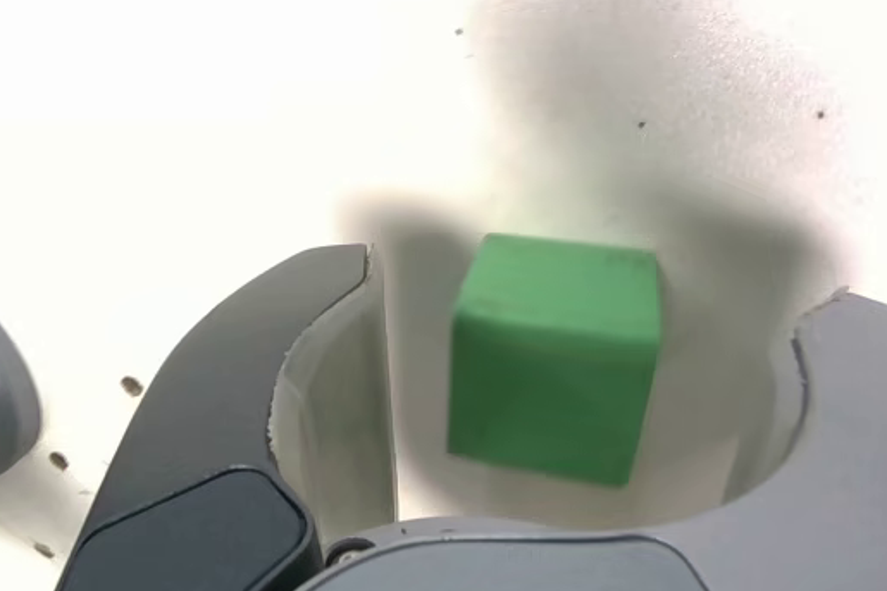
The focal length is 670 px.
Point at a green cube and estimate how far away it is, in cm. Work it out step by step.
Position in the image: (555, 359)
Endpoints: (453, 336), (654, 374)
Span in pixels = √((654 − 453)² + (374 − 336)²) = 205 px
Real span ≈ 3.8 cm
Distance from the camera = focal length × real span / span in pixels = 670 × 3.8 / 205 = 12.4 cm
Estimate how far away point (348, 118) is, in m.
0.17
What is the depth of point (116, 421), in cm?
25.2
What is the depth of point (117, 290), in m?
0.22
